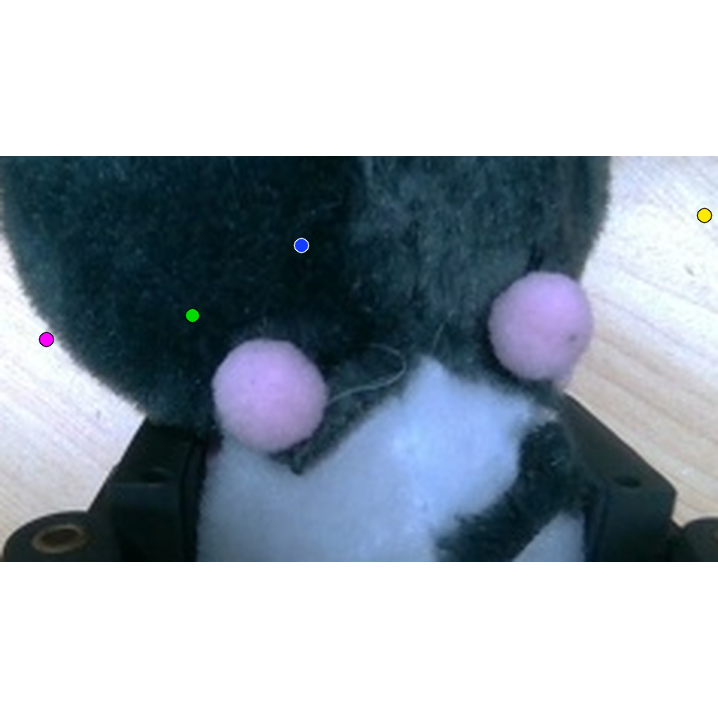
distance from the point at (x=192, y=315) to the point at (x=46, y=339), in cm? 17.4 cm.
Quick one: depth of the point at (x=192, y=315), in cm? 7.3 cm.
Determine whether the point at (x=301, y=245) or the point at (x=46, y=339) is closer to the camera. The point at (x=301, y=245).
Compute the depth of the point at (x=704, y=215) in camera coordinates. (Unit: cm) 21.8 cm.
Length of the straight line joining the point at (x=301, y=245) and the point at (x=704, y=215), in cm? 18.9 cm.
